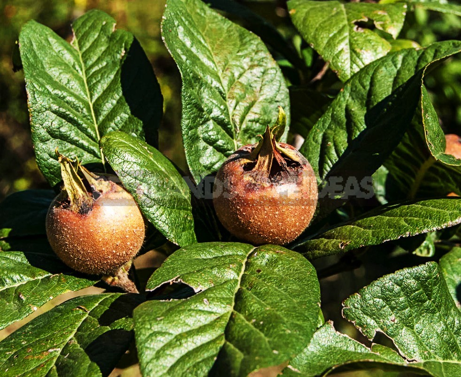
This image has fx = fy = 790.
(1) Okay, the ripe medlar fruit at pixel [265, 191] versus the leaf midrib at pixel [88, 95]: which one's closer to the camera?
Solution: The ripe medlar fruit.
(2) Out of the surface at [236, 168] and the large green leaf at pixel [85, 89], which is closer in?
Solution: The surface at [236, 168].
(3) Camera distance of the surface at [69, 60] in mm?
Solution: 303 mm.
(4) Is the surface at [289, 266] nearer to the camera than the surface at [418, 140], or the other way round?
Solution: The surface at [289, 266].
